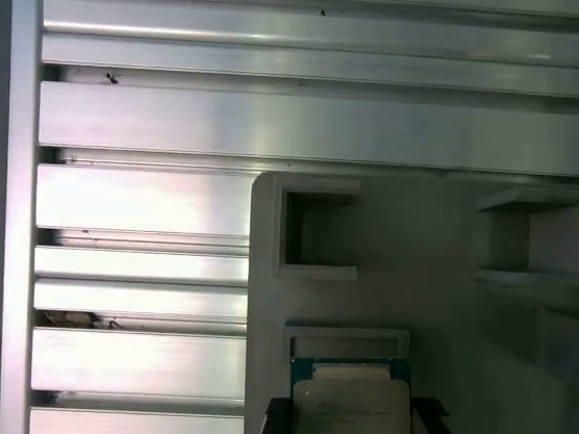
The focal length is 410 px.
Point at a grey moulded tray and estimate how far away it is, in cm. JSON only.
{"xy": [533, 233], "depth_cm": 19.4}
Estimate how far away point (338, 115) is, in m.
0.201
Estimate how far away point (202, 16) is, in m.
0.199
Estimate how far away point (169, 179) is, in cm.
19.9
